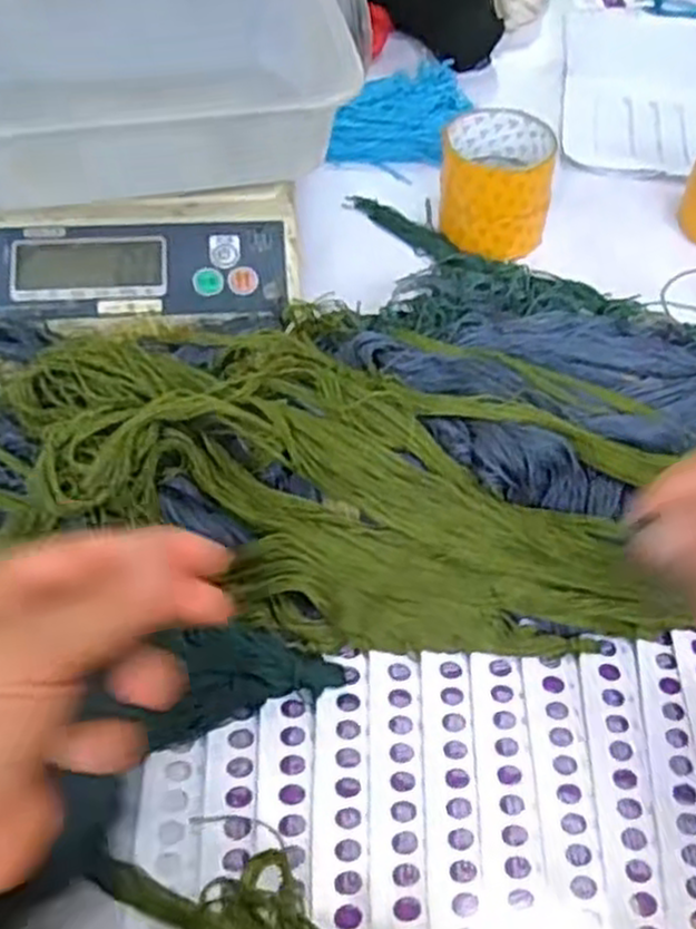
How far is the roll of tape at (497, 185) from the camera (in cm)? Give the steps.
Opposite edges: (499, 108), (500, 261)
Actual span ~ 11.5 cm
Apparent span = sqrt((500 - 499)**2 + (261 - 108)**2) = 153 px
Focal length ~ 840 px
Depth = focal length * actual span / apparent span = 840 * 11.5 / 153 = 63.1 cm
